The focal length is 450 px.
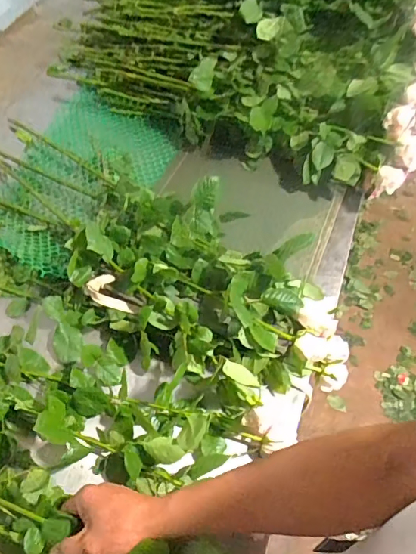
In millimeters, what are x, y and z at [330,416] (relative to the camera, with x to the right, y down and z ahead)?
(375, 453, 1414)

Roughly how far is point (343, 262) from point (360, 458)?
0.505 meters

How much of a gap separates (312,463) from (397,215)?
5.666 ft

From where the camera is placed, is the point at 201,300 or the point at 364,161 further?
the point at 364,161

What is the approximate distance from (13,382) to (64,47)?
0.873m

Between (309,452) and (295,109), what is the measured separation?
0.708 meters

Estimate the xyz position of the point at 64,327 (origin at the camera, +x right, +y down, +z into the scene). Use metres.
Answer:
(-0.221, 0.085, 0.667)

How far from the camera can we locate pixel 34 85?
110.3 centimetres

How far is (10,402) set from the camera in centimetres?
56.5

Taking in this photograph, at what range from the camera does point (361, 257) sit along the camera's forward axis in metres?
1.795

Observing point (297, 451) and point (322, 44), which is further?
point (322, 44)

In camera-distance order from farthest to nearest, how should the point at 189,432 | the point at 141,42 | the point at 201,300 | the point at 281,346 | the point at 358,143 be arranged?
the point at 141,42
the point at 358,143
the point at 201,300
the point at 281,346
the point at 189,432

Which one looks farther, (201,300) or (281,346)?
(201,300)

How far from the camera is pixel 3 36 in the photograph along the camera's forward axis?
1214 mm

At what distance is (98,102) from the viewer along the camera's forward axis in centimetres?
106.6

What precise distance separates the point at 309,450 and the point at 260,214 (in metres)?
0.536

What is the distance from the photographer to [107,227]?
762 millimetres

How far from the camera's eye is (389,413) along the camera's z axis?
1.428m

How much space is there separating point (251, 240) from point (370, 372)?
2.948ft

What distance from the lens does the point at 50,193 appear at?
0.903m

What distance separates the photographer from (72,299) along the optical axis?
2.315ft

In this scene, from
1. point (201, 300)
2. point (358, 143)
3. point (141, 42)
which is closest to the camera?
point (201, 300)

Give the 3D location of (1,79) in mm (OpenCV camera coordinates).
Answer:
(-487, -441, 1095)
